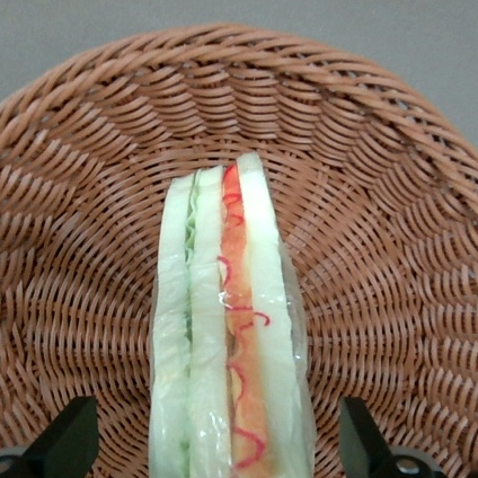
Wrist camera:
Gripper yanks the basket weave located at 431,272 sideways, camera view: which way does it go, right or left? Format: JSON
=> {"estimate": "left"}
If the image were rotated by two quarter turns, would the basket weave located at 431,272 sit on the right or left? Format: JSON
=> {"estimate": "left"}
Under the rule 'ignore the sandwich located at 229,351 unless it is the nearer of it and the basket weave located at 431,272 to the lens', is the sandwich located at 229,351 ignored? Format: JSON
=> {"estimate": "no"}
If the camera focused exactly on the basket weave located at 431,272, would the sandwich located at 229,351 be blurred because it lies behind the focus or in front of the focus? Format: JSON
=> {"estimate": "in front of the focus"}
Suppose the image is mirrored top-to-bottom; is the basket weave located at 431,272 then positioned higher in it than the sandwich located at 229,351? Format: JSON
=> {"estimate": "no"}
